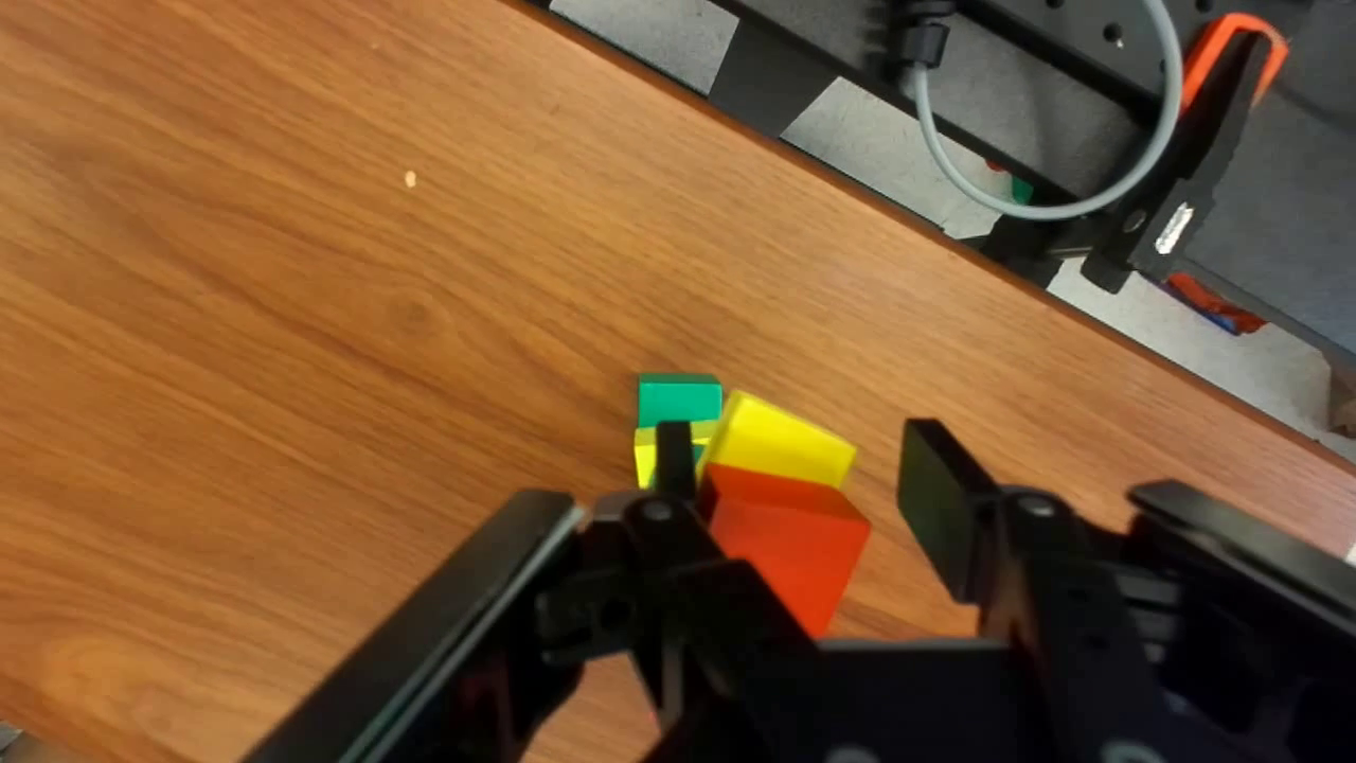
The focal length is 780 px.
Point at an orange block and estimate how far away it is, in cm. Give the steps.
Pixel: (788, 526)
Edges: (721, 464), (847, 584)
Size in the image = √((847 − 721)² + (584 − 464)²) = 174 px
True size ≈ 3.5 cm
Distance from the camera = focal length × true size / size in the image = 780 × 3.5 / 174 = 15.7 cm
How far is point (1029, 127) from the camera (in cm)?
30.3
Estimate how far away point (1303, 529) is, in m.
0.317
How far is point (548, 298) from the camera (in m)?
0.298
